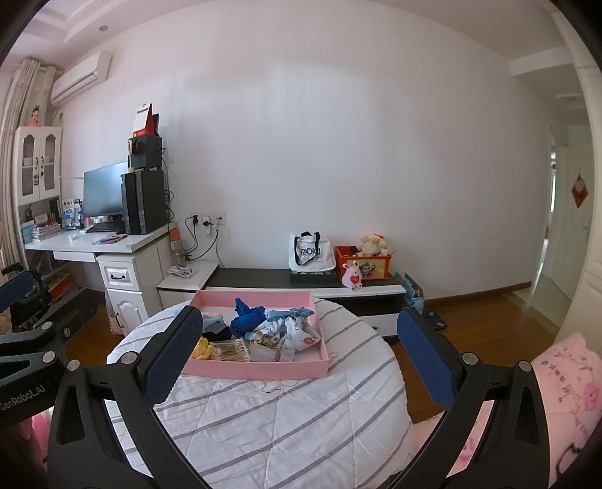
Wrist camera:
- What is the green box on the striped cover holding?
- The box is pink, not green, and it holds a jumble of mixed items, including something bright blue.
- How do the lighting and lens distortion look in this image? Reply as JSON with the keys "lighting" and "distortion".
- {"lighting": "bright enough to see the room clearly", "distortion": "strong wide-angle curving, with dark corners"}
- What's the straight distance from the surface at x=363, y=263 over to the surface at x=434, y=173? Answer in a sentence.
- A straight line from the surface at x=363, y=263 to the surface at x=434, y=173 would be 3.1 feet long.
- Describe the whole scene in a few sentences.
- This is a home room with a wooden floor and a large plain wall, seen past the dark arms of a gripper. An open box of mixed items, some of them cloth-like, sits on a round surface with a striped quilted cover. Behind it are a desk with a computer monitor, an air conditioner high on the wall, and a low cabinet holding a bag and soft toys.
